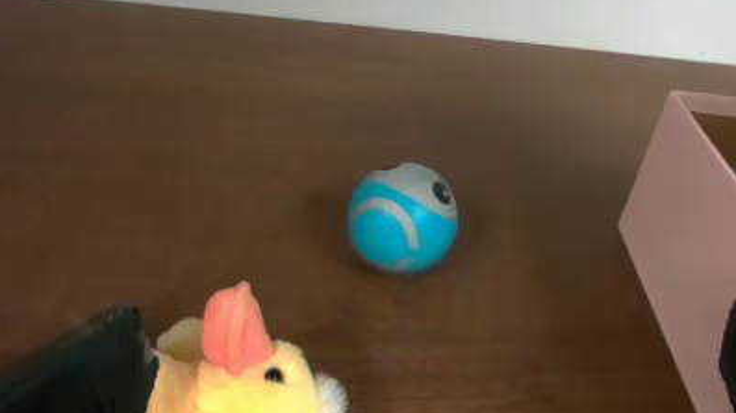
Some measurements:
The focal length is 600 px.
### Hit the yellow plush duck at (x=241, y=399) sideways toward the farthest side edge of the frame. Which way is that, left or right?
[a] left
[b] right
b

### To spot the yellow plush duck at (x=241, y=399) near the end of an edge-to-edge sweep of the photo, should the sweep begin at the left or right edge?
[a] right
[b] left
a

